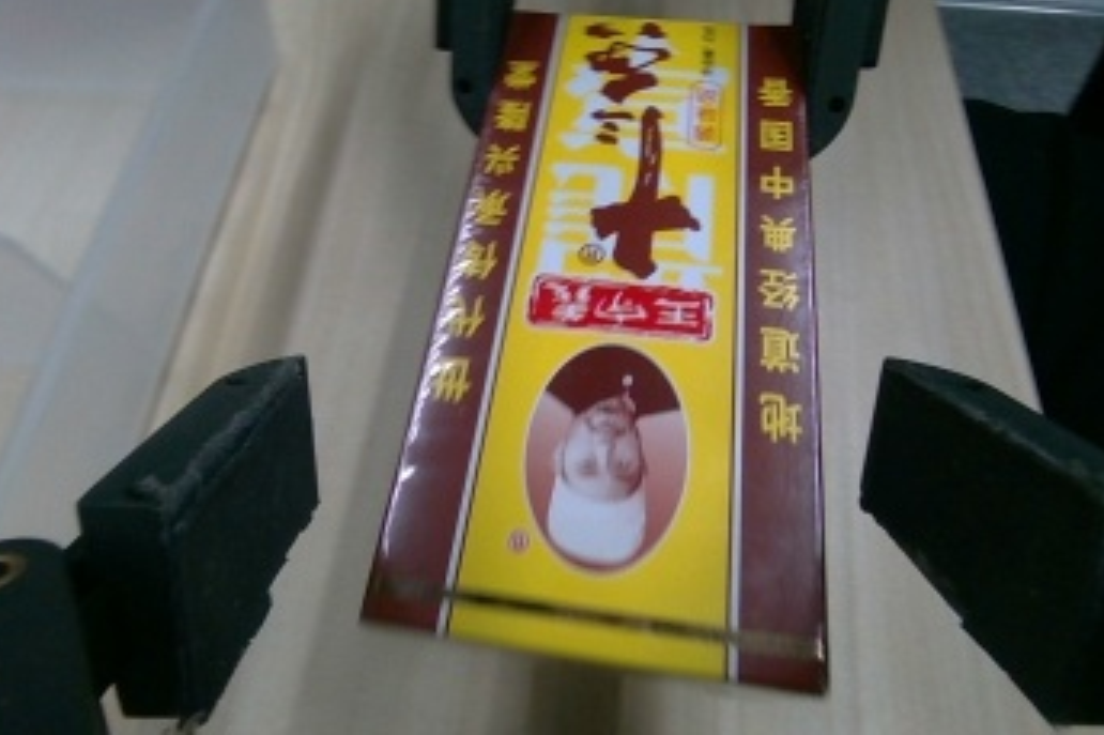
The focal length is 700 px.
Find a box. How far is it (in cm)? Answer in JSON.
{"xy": [601, 531], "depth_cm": 9.6}
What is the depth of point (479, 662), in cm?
15.3
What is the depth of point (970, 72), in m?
1.156
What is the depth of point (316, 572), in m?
0.162
